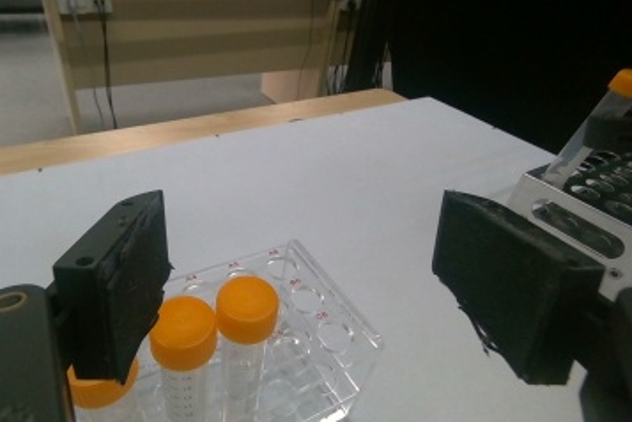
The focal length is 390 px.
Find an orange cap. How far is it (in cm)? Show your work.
Pixel: (246, 296)
Edges: (247, 277), (247, 343)
Span in pixels = 343 - 277 = 66 px
True span ≈ 2.1 cm
Distance = focal length × true span / span in pixels = 390 × 2.1 / 66 = 12.4 cm
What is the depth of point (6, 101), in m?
2.153
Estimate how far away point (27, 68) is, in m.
2.605
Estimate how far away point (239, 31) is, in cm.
159.2
